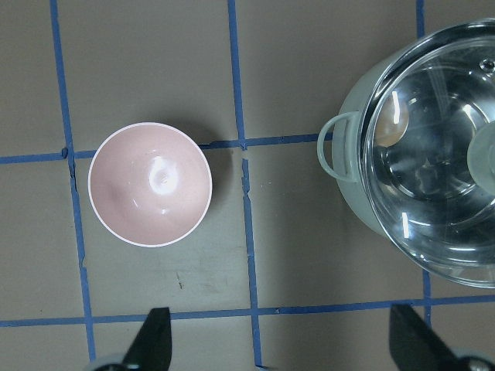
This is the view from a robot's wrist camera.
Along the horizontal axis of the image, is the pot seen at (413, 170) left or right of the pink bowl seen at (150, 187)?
Right
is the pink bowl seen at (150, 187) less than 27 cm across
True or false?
True
